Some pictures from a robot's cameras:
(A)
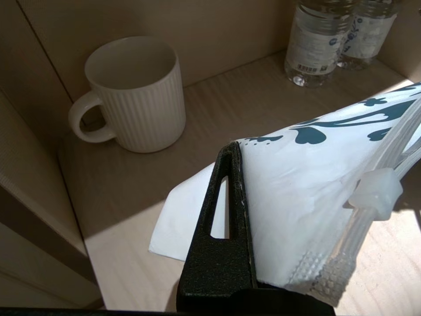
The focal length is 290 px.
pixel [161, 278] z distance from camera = 25.1 centimeters
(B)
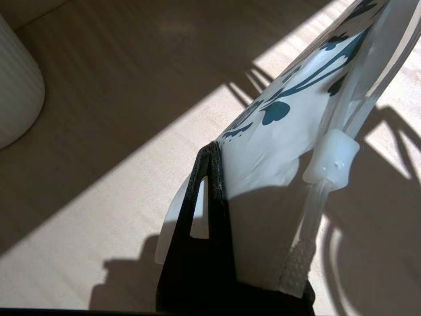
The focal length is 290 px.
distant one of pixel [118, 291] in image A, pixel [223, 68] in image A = pixel [223, 68] in image A
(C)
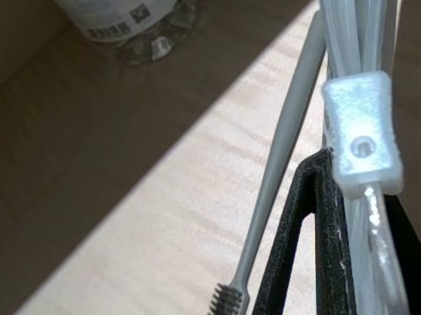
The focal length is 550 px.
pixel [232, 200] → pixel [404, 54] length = 11.1 centimeters
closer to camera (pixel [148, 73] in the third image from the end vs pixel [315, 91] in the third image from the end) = pixel [148, 73] in the third image from the end
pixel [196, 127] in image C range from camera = 29.0 centimeters
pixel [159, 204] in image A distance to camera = 29.5 centimeters
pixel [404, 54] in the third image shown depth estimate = 25.9 centimeters
